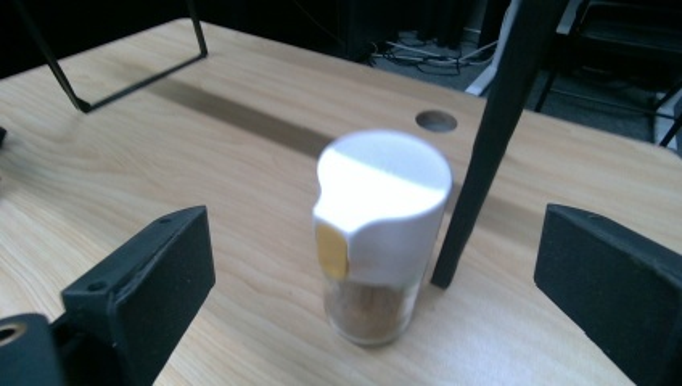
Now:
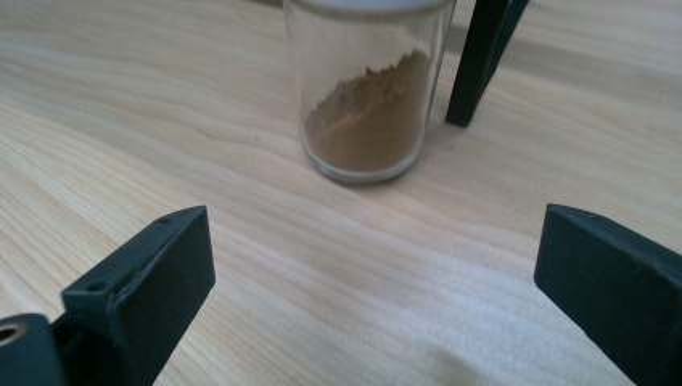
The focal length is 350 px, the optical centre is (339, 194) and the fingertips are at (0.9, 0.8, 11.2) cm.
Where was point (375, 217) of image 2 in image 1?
[375, 372]
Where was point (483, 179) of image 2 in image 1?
[455, 340]
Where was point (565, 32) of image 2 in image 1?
[530, 190]
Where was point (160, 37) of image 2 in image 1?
[214, 184]
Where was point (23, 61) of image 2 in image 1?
[112, 205]
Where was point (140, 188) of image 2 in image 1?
[206, 336]
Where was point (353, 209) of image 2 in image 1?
[360, 364]
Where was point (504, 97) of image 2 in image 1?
[476, 258]
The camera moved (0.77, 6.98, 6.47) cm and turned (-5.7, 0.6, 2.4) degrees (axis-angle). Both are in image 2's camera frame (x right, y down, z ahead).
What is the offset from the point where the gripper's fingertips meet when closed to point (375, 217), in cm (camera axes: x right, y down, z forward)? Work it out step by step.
In image 1: (375, 372)
Lens distortion: small
Corrected for the turn = (375, 372) rotated by (5.7, -0.6, -2.4) degrees = (376, 329)
Disparity in y = 329 - 217 = 112 px
Pixels from centre = 329 - 194 = 135 px
Depth = (focal length × move down - pixels from centre × move ahead) / disparity = (350 × 6.98 - 135 × 6.47) / 112 = (2443 - 873.45) / 112 = 1569.55 / 112 = 14.0 cm
Right of the camera = (x - centre x) × depth / focal length = (375 - 339) × 14.0 / 350 = 1.4 cm
Down from the camera = (y - centre y) × depth / focal length = (217 - 194) × 14.0 / 350 = 0.9 cm
From the fingertips = (right, down, depth) - fingertips = (1.4, 0.9, 14.0) - (0.9, 0.8, 11.2) = (0.5, 0.1, 2.8) cm
Between the fingers? no
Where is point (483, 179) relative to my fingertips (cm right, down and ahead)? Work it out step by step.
In image 1: (455, 340)
Lens distortion: small
Corrected for the turn = (455, 340) rotated by (5.7, -0.6, -2.4) degrees = (452, 296)
Disparity in y = 296 - 179 = 117 px
Pixels from centre = 296 - 194 = 102 px
Depth = (focal length × move down - pixels from centre × move ahead) / disparity = (350 × 6.98 - 102 × 6.47) / 117 = (2443 - 659.94) / 117 = 1783.06 / 117 = 15.2 cm
Right of the camera = (x - centre x) × depth / focal length = (483 - 339) × 15.2 / 350 = 6.3 cm
Down from the camera = (y - centre y) × depth / focal length = (179 - 194) × 15.2 / 350 = -0.7 cm
From the fingertips = (right, down, depth) - fingertips = (6.3, -0.7, 15.2) - (0.9, 0.8, 11.2) = (5.4, -1.5, 4.0) cm
Between the fingers? no
